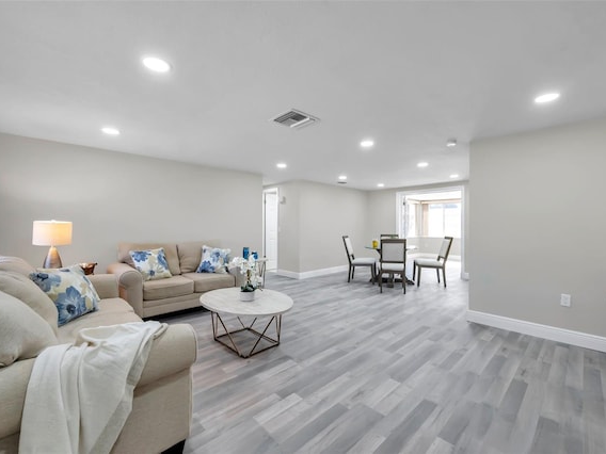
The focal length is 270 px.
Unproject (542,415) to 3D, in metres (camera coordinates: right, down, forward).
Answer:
(1.61, 1.26, 1.75)

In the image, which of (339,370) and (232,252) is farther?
(232,252)

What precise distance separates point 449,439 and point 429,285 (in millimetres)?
4529

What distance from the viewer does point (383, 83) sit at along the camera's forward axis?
206 cm

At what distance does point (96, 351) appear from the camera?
47.9 inches

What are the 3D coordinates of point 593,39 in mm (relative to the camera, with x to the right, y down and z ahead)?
(1717, -1105, 1521)

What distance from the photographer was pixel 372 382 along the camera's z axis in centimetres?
215

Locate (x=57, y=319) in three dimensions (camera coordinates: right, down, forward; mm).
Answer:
(-1691, 636, 1925)

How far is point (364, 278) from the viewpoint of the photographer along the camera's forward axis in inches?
250

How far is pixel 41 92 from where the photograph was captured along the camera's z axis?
2335mm

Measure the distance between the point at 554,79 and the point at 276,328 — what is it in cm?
331

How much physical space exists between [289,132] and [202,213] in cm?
258

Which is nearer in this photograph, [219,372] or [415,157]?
[219,372]

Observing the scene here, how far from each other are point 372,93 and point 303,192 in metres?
4.22

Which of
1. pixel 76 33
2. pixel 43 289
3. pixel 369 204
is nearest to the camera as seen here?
pixel 76 33

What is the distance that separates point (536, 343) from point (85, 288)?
4.43 m

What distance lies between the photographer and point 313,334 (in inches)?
122

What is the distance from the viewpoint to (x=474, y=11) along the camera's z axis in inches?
53.0

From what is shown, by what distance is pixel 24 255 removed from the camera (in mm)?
3510

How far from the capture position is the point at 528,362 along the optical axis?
2.41 metres

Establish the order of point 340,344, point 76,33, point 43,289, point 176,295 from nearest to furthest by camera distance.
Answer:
point 76,33 < point 43,289 < point 340,344 < point 176,295

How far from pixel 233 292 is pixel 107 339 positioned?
1771 mm

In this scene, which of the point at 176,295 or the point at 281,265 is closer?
the point at 176,295
